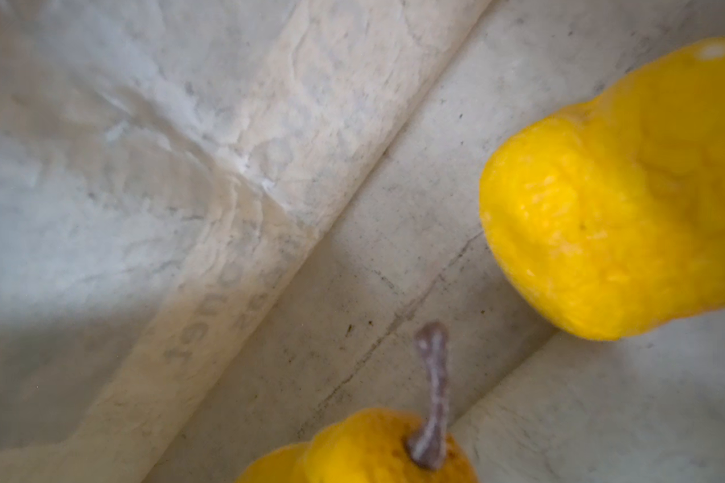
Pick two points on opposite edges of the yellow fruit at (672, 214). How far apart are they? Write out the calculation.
Physical span ≈ 5.0 cm
Opposite edges: (612, 86), (717, 308)
Apparent span = √((717 - 612)² + (308 - 86)²) = 246 px
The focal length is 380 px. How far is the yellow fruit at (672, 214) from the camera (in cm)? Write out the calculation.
Distance = focal length × physical span / apparent span = 380 × 5.0 / 246 = 7.7 cm
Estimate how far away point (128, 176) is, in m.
0.077
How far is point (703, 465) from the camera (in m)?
0.108
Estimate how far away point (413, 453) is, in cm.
6.9
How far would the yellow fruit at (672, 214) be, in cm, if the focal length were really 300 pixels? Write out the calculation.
Distance = focal length × physical span / apparent span = 300 × 5.0 / 246 = 6.1 cm
